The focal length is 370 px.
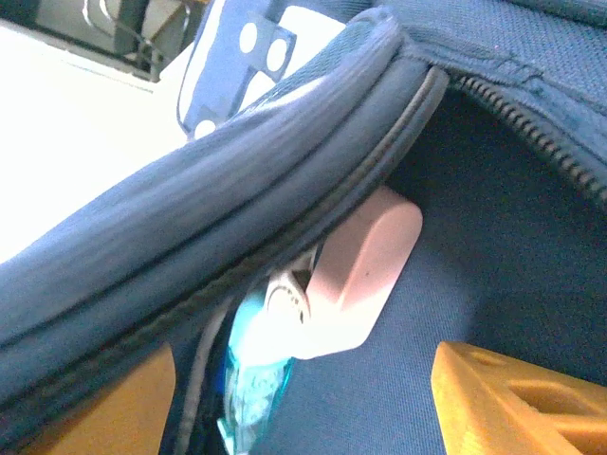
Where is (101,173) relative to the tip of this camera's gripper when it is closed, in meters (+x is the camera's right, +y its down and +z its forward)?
(-0.323, -0.116, 0.503)

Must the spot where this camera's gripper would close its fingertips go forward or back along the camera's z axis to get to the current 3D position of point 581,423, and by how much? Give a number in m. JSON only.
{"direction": "back", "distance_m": 0.035}

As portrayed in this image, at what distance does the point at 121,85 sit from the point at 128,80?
0.050ft

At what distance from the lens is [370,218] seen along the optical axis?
0.352ft

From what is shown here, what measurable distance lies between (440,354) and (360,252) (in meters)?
0.035

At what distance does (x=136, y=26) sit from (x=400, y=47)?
8.809 ft

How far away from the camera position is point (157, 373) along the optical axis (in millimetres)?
85

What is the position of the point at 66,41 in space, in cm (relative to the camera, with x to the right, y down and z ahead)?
(-164.6, -129.3, 259.9)

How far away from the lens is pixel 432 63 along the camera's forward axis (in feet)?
0.301

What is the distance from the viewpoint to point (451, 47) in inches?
3.62

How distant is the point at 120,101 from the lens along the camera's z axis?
619 mm

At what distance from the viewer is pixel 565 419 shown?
0.059 metres

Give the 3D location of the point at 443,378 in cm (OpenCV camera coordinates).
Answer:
(3.4, 3.6, 8.8)

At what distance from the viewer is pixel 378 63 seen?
0.296 ft

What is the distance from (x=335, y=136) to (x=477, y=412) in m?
0.064

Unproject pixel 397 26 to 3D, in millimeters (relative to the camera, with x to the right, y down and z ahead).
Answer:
(24, -50, 93)

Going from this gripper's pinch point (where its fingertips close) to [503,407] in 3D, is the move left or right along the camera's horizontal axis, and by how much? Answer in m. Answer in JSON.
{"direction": "right", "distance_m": 0.034}

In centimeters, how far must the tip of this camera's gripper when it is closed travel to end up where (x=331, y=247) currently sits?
3.5

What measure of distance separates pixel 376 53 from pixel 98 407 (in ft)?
0.309

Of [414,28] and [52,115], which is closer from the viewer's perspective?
[414,28]

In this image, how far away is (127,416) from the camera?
72mm

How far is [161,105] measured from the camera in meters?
0.576

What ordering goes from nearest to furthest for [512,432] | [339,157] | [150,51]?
[512,432], [339,157], [150,51]

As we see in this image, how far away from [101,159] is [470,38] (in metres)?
0.626

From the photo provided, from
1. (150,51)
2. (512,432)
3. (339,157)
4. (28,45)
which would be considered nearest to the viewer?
(512,432)

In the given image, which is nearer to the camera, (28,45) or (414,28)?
(414,28)

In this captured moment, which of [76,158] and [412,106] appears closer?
[412,106]
